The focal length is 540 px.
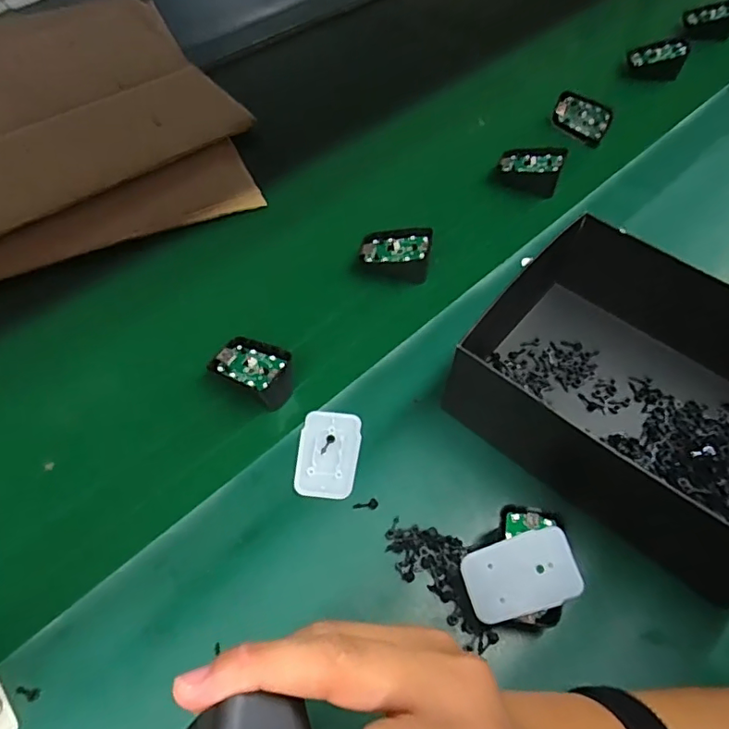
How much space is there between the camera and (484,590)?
33.5cm

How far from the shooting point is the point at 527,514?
35.5 centimetres

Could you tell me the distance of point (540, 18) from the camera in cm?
116.4

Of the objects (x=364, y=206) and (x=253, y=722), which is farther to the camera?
(x=364, y=206)

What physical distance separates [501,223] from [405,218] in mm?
101

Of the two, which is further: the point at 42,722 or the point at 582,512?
the point at 582,512

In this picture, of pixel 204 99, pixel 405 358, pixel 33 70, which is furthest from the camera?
pixel 33 70

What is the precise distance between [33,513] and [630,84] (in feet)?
2.79

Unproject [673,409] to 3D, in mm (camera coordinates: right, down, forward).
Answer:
(247, 36, 434)

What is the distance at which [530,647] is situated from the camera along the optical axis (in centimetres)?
34.3

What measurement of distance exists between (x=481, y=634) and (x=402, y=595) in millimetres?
54

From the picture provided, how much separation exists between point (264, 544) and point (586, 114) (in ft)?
1.95

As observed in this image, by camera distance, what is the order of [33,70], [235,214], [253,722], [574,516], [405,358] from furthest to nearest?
[33,70] → [235,214] → [405,358] → [574,516] → [253,722]

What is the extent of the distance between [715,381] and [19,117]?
0.83 metres

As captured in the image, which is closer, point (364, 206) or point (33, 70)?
point (364, 206)

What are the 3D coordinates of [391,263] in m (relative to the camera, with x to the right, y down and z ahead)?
(0.025, -0.094, 0.507)

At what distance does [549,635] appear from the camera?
0.35m

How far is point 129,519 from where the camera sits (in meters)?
0.39

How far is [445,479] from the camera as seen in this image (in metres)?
0.40

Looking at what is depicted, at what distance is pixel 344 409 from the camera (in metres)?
0.43

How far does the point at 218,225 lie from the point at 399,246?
18.8 cm

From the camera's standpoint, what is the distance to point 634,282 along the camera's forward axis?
458mm

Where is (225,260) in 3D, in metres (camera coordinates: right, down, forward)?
(-0.135, -0.101, 0.526)
